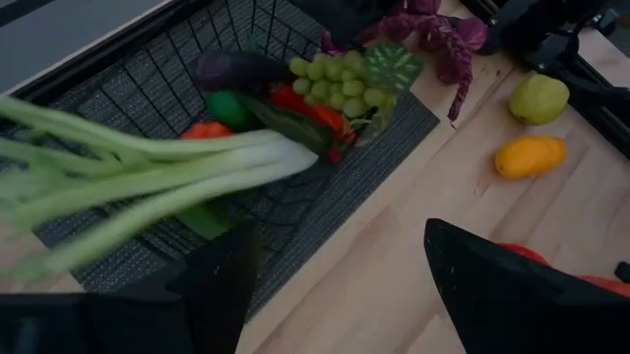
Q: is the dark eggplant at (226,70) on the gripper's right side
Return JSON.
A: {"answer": false}
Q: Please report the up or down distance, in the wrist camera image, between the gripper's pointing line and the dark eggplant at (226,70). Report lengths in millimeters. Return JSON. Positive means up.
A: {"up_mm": 51}
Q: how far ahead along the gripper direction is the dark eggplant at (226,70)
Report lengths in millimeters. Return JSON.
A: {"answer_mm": 229}
